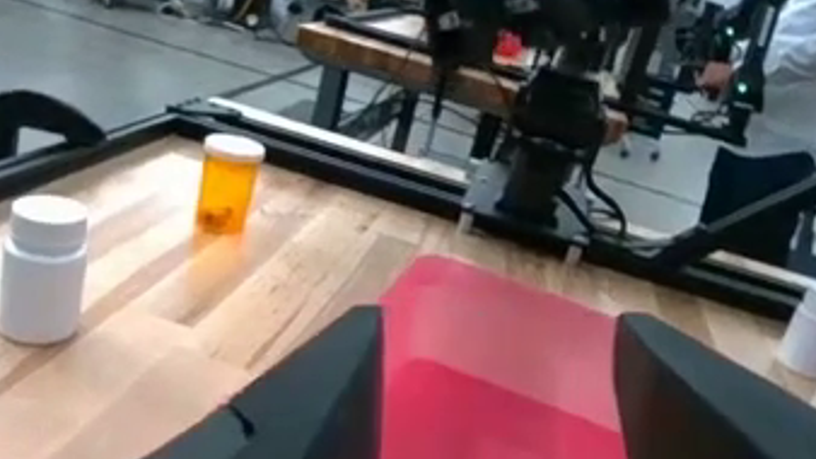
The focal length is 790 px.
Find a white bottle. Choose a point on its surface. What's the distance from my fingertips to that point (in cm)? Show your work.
Where the fingertips would meet: at (513, 354), depth ≈ 11.0 cm
White bottle: at (44, 242), depth ≈ 39.0 cm
Forward = object depth - fingertip depth = 39.0 - 11.0 = 28.0 cm
Right of the fingertips ≈ -20.9 cm
Down from the fingertips ≈ -0.7 cm
Distance = sqrt(forward^2 + right^2 + down^2) = sqrt(28.0^2 + (-20.9)^2 + (-0.7)^2) = 34.9 cm
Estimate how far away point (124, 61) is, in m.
3.681
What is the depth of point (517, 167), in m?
0.748
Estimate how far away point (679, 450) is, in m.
0.087
